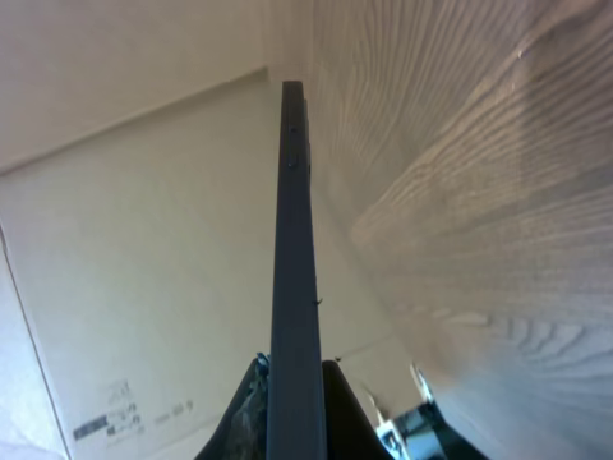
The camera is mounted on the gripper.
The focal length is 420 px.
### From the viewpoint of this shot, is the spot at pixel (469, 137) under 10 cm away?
no

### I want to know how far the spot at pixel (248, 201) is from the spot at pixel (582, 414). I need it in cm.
69.9

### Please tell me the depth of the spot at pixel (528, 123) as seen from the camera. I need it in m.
0.230

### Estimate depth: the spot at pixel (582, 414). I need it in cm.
31.8

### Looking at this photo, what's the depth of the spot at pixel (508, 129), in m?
0.247

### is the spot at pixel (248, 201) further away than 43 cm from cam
yes

